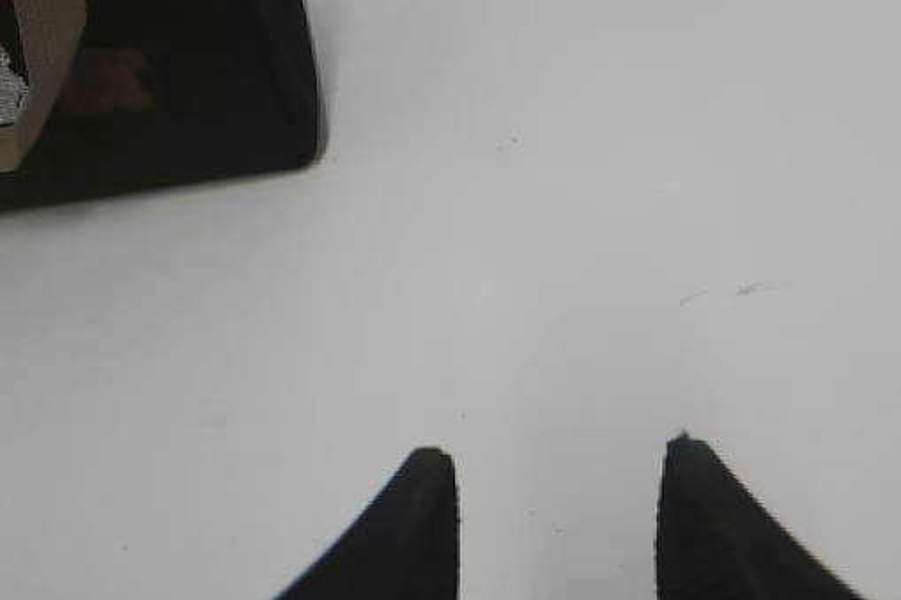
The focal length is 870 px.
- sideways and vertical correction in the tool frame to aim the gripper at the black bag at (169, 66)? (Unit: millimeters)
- 143 mm left, 29 mm up
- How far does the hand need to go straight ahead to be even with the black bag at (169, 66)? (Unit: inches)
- 9.7 in
